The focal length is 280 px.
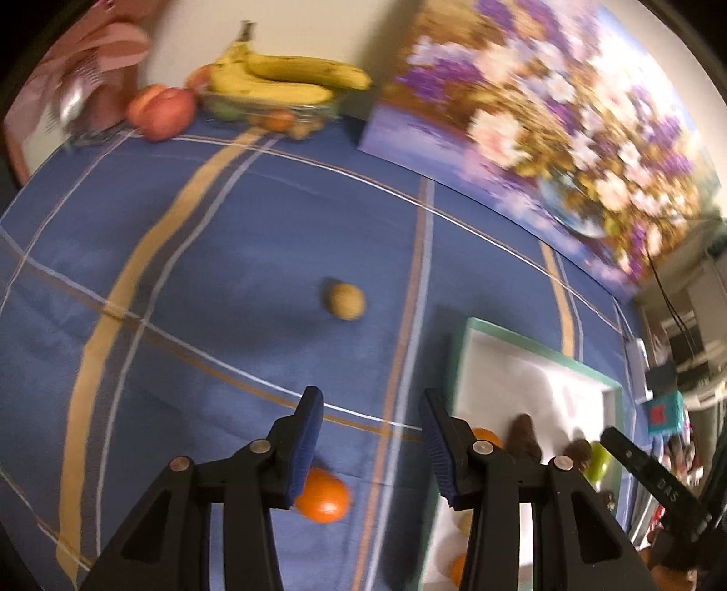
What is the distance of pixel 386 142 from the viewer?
0.288m

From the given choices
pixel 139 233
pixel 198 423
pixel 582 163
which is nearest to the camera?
pixel 198 423

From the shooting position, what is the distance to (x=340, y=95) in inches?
10.24

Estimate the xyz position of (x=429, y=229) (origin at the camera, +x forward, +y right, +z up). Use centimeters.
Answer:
(27.0, 6.4, 9.2)

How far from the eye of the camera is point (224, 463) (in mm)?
70

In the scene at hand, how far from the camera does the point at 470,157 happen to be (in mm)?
285

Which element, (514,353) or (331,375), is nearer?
(331,375)

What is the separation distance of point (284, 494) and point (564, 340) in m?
0.330

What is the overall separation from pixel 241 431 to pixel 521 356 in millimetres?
245

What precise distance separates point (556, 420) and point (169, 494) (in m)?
0.313

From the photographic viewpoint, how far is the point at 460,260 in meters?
0.266

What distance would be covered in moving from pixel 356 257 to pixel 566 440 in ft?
0.945

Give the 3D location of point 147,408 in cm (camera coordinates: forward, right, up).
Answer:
(13.5, -14.6, -5.8)

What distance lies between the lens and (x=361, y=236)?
0.787ft

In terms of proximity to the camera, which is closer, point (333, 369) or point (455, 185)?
point (333, 369)

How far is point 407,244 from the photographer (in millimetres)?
252

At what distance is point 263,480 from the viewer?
0.065 meters
